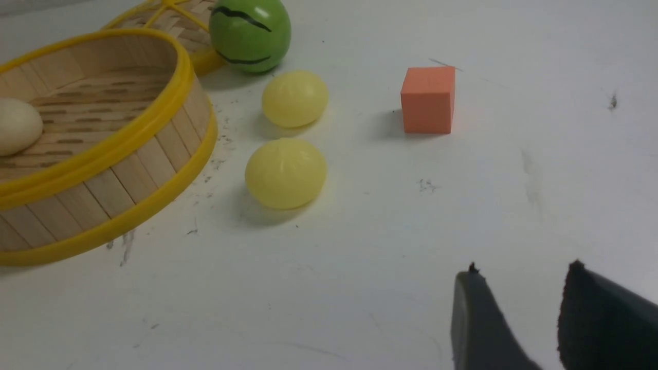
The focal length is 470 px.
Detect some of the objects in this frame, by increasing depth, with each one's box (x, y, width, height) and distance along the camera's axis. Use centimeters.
yellow plastic lemon: [245, 138, 82, 72], 29.3 cm
red block: [400, 66, 55, 68], 32.0 cm
round bamboo basket: [0, 29, 217, 236], 33.6 cm
yellow plastic lemon: [262, 70, 66, 58], 35.8 cm
white egg: [0, 98, 43, 58], 36.8 cm
round bamboo basket: [104, 0, 120, 76], 51.0 cm

